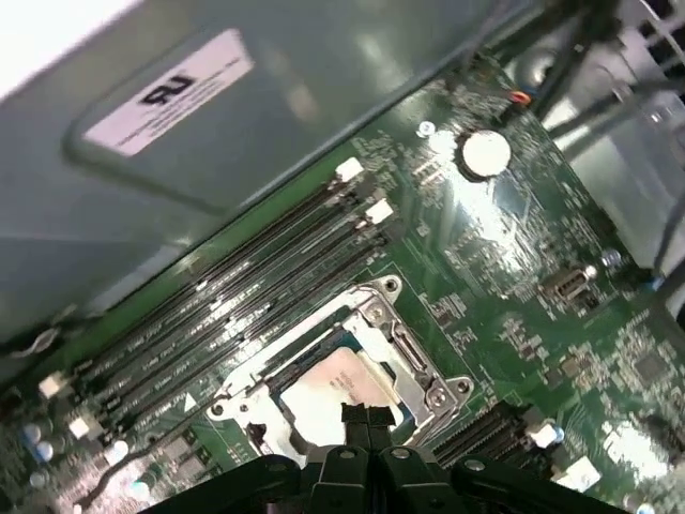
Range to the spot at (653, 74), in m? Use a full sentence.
The scene depth at the spot at (653, 74) is 0.198 m.
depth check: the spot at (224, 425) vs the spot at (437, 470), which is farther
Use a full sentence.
Given the spot at (224, 425) and the spot at (437, 470), the farther one from the lens is the spot at (224, 425).
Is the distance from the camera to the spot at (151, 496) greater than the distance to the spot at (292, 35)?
Yes.
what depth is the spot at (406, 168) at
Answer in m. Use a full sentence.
The scene depth at the spot at (406, 168) is 0.188 m.
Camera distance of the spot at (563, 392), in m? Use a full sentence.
From the viewpoint of this photo, the spot at (563, 392) is 0.192 m away.
